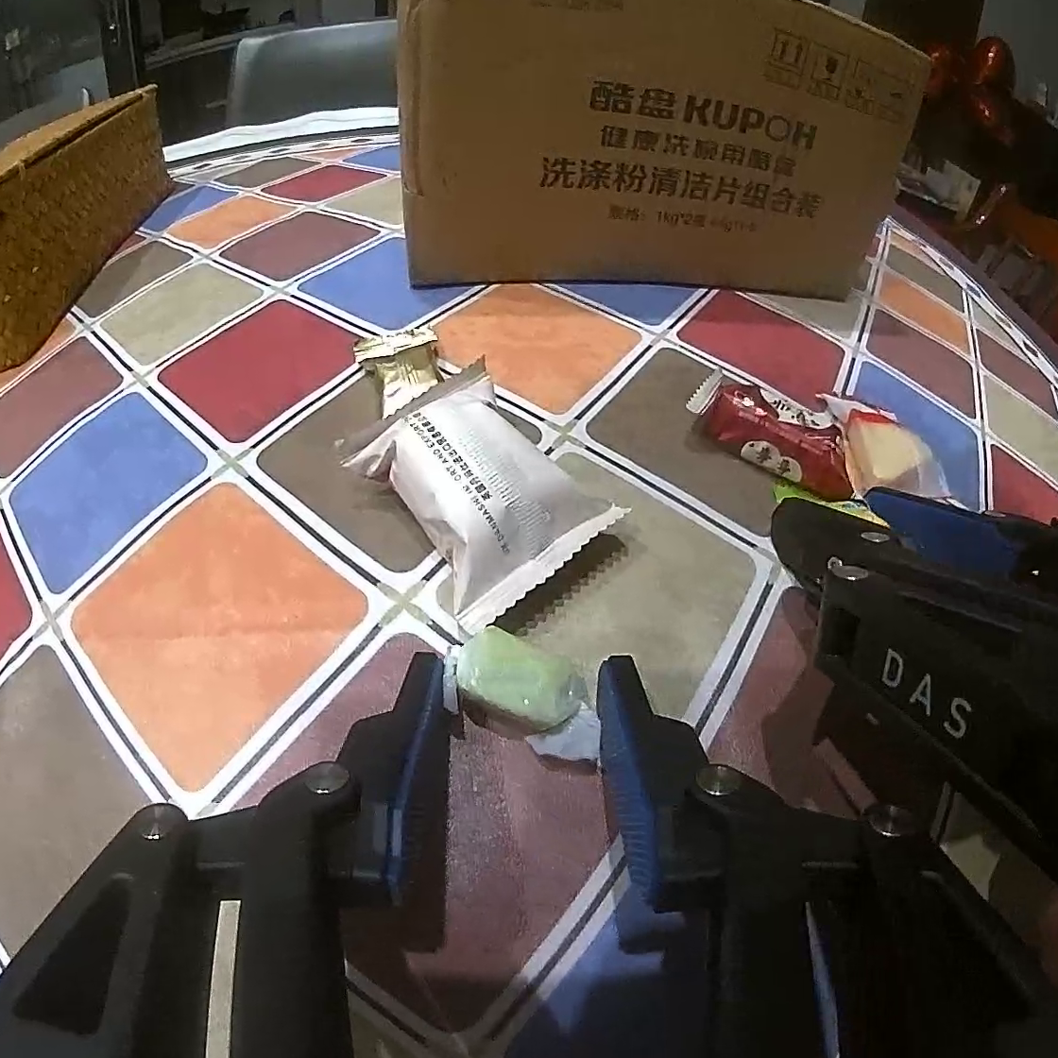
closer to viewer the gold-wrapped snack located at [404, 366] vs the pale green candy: The pale green candy.
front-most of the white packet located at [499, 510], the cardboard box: The white packet.
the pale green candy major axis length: 1 inch.
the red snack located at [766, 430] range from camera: 7 inches.
